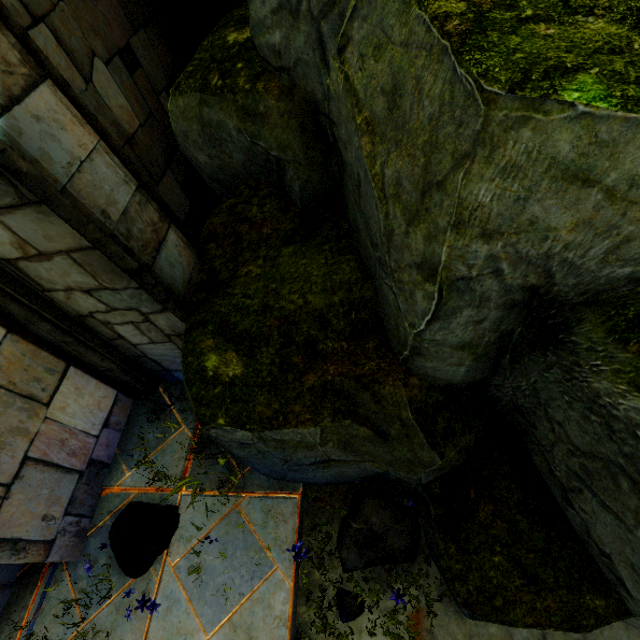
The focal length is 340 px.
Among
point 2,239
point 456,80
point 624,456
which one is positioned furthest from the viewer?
point 2,239

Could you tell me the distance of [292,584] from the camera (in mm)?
2735

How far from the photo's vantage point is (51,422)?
2.99 metres

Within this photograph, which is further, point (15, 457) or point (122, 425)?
point (122, 425)

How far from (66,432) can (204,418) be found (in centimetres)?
171

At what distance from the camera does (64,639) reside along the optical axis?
2.86 metres

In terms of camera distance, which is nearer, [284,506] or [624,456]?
[624,456]

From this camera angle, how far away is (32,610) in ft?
9.92

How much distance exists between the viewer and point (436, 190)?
142 cm

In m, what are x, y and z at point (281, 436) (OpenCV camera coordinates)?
(-0.26, 0.79, 2.38)

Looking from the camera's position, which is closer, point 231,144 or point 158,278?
point 158,278

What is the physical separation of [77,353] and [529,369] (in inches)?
141

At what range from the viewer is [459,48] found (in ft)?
3.90

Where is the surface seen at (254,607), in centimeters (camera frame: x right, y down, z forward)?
(-50, 220, 269)

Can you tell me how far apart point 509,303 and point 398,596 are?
2432 mm

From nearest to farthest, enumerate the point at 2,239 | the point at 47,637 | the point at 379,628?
the point at 2,239, the point at 379,628, the point at 47,637

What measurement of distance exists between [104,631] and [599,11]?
4.83m

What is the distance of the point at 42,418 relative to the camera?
2921mm

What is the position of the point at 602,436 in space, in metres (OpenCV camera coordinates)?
(1.25, 0.51, 1.50)

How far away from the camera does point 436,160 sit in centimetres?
139

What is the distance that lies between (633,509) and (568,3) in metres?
2.02

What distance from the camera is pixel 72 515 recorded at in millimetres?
3140

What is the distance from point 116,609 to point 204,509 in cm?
96
